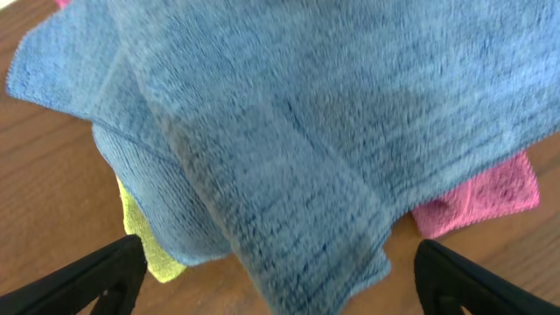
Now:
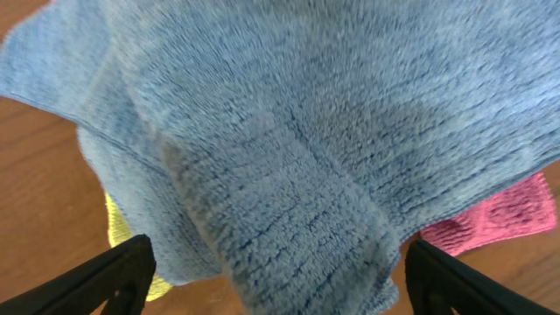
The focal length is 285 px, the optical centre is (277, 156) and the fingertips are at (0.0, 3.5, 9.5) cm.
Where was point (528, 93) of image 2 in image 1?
[508, 81]
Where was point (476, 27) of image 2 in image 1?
[457, 21]
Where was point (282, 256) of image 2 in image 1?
[282, 230]
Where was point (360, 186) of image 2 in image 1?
[354, 170]
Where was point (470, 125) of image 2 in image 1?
[455, 112]
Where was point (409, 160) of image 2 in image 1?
[399, 146]
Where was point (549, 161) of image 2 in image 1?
[529, 143]
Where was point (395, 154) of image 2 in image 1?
[385, 140]
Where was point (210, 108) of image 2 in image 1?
[215, 101]
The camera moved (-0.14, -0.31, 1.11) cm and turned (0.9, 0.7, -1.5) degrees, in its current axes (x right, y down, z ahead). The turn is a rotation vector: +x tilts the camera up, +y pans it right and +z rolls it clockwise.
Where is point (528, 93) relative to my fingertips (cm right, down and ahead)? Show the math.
Match in image 1: (508, 81)
Lens distortion: small
Without the rotation = (508, 81) rotated by (-0.9, -0.7, 1.5) degrees = (503, 92)
Disparity in x = 503 - 528 = -25 px
Pixels from centre = 503 - 277 = 226 px
Depth = (focal length * move right - pixels from centre * move ahead) / disparity = (285 * (-0.14) - 226 * 1.11) / (-25) = (-39.9 - 250.86) / (-25) = -290.76 / (-25) = 11.6 cm
Right of the camera = (x - centre x) * depth / focal length = (528 - 277) * 11.6 / 285 = 10.2 cm
Down from the camera = (y - centre y) * depth / focal length = (93 - 156) * 11.6 / 285 = -2.6 cm
Offset = (right, down, depth) - fingertips = (10.2, -2.6, 11.6) - (0.0, 3.5, 9.5) = (10.2, -6.1, 2.1) cm
Between the fingers? no
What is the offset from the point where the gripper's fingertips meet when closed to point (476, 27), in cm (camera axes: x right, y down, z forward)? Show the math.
Match in image 1: (457, 21)
Lens distortion: small
Without the rotation = (457, 21) rotated by (-0.9, -0.7, 1.5) degrees = (454, 32)
Disparity in x = 454 - 476 = -22 px
Pixels from centre = 454 - 277 = 177 px
Depth = (focal length * move right - pixels from centre * move ahead) / disparity = (285 * (-0.14) - 177 * 1.11) / (-22) = (-39.9 - 196.47) / (-22) = -236.37 / (-22) = 10.7 cm
Right of the camera = (x - centre x) * depth / focal length = (476 - 277) * 10.7 / 285 = 7.5 cm
Down from the camera = (y - centre y) * depth / focal length = (27 - 156) * 10.7 / 285 = -4.8 cm
Offset = (right, down, depth) - fingertips = (7.5, -4.8, 10.7) - (0.0, 3.5, 9.5) = (7.5, -8.3, 1.2) cm
Between the fingers? no
